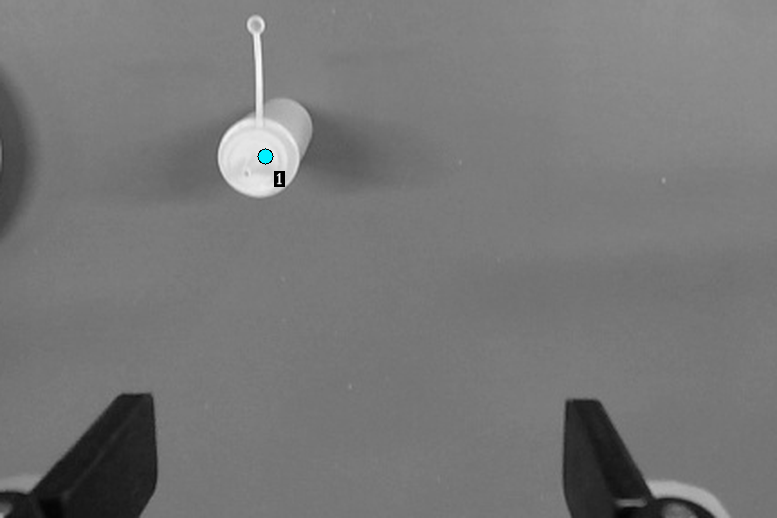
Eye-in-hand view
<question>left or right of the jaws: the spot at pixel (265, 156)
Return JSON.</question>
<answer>{"value": "left"}</answer>
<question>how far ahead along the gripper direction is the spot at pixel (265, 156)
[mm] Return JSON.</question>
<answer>{"value_mm": 242}</answer>
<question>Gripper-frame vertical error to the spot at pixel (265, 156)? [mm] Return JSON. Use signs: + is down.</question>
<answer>{"down_mm": -34}</answer>
